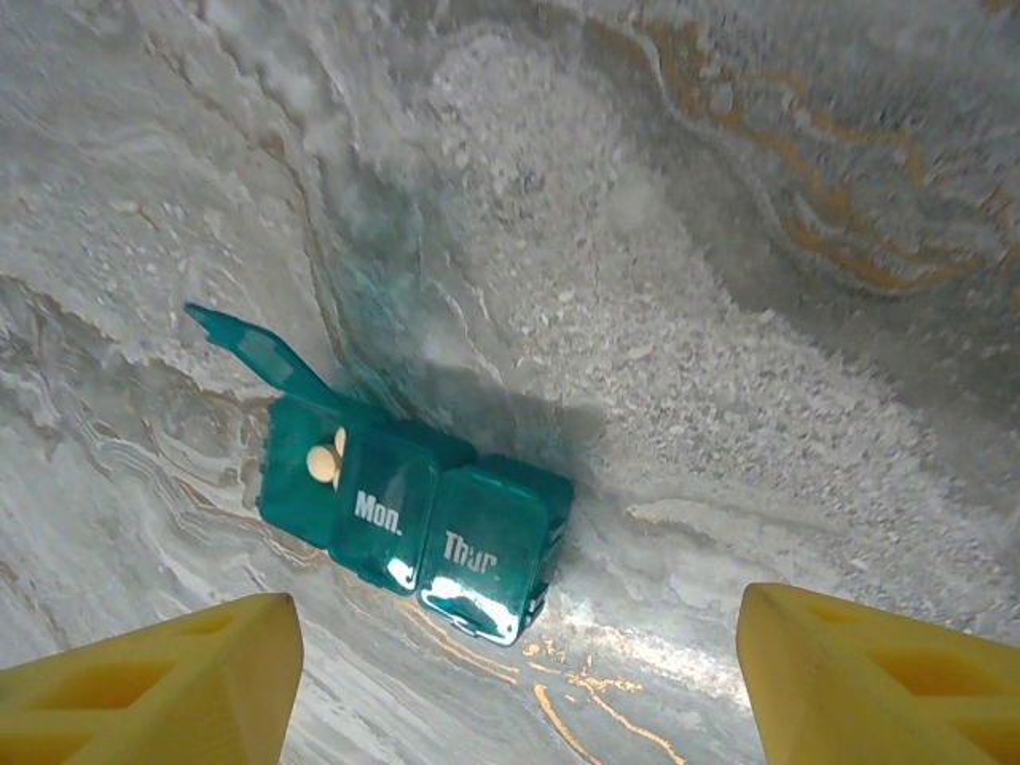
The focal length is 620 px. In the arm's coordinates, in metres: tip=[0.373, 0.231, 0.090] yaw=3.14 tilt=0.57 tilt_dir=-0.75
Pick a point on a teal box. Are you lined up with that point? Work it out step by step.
Teal box: at (501, 510)
Where the gripper would land: (634, 506)
Error right in the image ≈ -0.025 m
Error up in the image ≈ 0.003 m
Image right, in the arm's axes = (cos(yaw), sin(yaw)) = (cos(3.14), sin(3.14)) = (-1.000, 0.002)
Image up, in the arm's axes = (-sin(yaw), cos(yaw)) = (-0.002, -1.000)
Move = error right · image right + error up · image up = -0.025 · (-1.000, 0.002) + 0.003 · (-0.002, -1.000) = (0.025, -0.003) m
Target = tip + move = (0.373, 0.231) + (0.025, -0.003) = (0.398, 0.228) m
Distance to move = √(0.025² + (-0.003)²) = 0.025 m
Lined up (within 0.02 m)? 0.025 ≥ 0.02, so no
